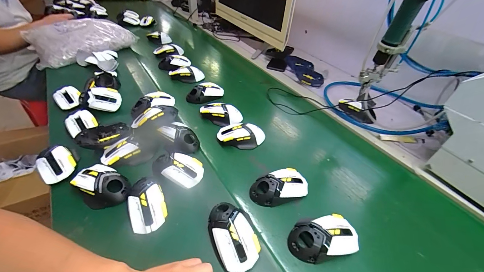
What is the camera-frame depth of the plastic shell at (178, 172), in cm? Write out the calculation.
Opposite edges: (157, 157), (201, 179)
Real size across the line of sight ~ 10.5 cm
Size in pixels = sqrt((201 - 157)**2 + (179 - 157)**2) = 49 px
Focal length ~ 210 px
Depth = focal length * real size / size in pixels = 210 * 10.5 / 49 = 45.0 cm
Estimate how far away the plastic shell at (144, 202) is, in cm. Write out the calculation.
Opposite edges: (147, 177), (147, 233)
Real size across the line of sight ~ 10.6 cm
Size in pixels = 233 - 177 = 56 px
Depth = focal length * real size / size in pixels = 210 * 10.6 / 56 = 39.8 cm
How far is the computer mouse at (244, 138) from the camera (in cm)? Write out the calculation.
Opposite edges: (216, 136), (265, 136)
Real size across the line of sight ~ 12.5 cm
Size in pixels = 265 - 216 = 49 px
Depth = focal length * real size / size in pixels = 210 * 12.5 / 49 = 53.6 cm
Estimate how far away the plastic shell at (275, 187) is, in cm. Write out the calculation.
Opposite edges: (250, 197), (305, 179)
Real size across the line of sight ~ 12.1 cm
Size in pixels = sqrt((305 - 250)**2 + (197 - 179)**2) = 58 px
Depth = focal length * real size / size in pixels = 210 * 12.1 / 58 = 43.8 cm
